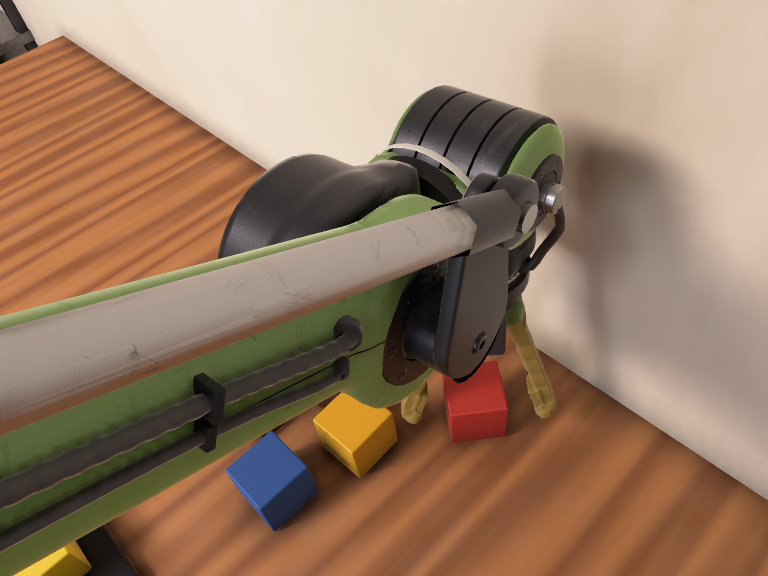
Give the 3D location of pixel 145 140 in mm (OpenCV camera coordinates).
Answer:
(-356, -220, 941)

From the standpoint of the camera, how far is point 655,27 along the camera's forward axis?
339 mm

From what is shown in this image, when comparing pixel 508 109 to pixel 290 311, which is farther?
pixel 508 109

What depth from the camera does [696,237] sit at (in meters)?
0.402

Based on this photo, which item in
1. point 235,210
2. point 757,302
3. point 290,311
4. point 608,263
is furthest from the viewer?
point 608,263

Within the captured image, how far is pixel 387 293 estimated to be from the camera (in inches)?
9.73

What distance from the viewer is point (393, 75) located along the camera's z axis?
53.1cm

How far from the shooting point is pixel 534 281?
560 mm

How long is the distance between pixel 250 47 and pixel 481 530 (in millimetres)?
540

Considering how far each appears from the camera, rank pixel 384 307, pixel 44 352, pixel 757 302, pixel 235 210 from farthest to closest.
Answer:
pixel 757 302 → pixel 235 210 → pixel 384 307 → pixel 44 352

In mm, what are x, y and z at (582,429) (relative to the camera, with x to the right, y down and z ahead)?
(177, 126, 562)

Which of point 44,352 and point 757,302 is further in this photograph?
point 757,302

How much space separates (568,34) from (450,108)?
4.39 inches

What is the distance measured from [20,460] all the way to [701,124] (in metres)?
0.359

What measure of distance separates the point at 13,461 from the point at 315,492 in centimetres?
42.7

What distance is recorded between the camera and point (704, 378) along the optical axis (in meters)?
0.474

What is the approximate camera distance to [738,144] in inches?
13.55

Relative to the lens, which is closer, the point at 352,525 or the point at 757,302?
the point at 757,302

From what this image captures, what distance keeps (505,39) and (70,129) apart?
0.808m

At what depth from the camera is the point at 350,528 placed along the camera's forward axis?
0.528 meters

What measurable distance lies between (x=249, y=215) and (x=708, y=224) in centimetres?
28.2

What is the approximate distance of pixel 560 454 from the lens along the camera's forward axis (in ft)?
1.802

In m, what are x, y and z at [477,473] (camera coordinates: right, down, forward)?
(0.081, 0.161, 0.547)
